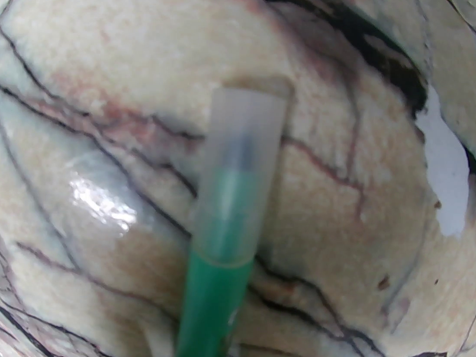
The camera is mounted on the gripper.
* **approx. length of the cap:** 1.5 inches
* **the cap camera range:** 2.3 inches
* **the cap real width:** 0.6 inches
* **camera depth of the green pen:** 2.7 inches
